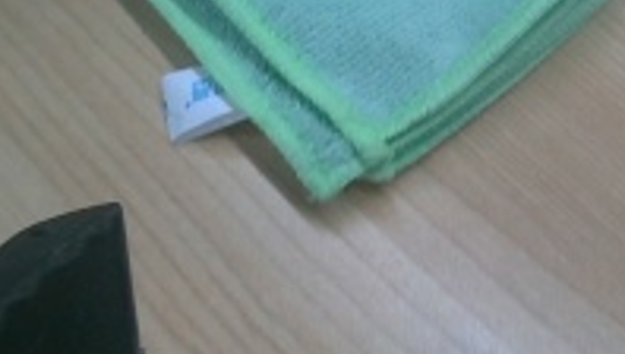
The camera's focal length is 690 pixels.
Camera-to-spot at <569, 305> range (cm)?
16.0
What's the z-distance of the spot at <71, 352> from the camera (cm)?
7.6
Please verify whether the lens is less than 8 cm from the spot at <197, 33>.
Nope.
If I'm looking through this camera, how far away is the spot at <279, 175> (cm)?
18.9
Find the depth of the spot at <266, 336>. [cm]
16.6
